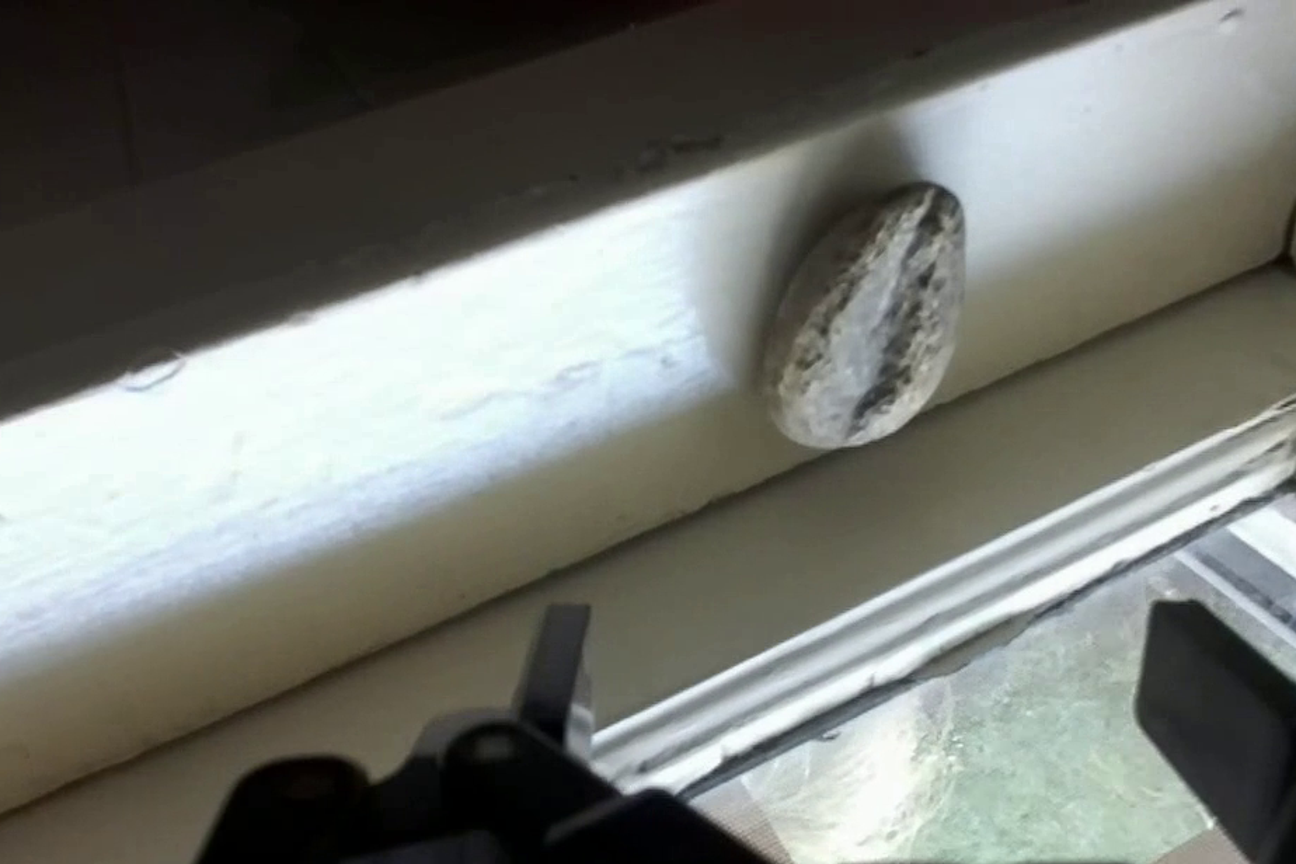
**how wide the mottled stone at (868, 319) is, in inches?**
About 1.5 inches.

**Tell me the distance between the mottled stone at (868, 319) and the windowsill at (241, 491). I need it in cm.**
About 12.5 centimetres.

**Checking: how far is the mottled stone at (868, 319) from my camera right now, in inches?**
About 8.0 inches.

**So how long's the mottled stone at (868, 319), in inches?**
About 2.3 inches.

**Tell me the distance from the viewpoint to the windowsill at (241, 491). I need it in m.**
About 0.194 metres.

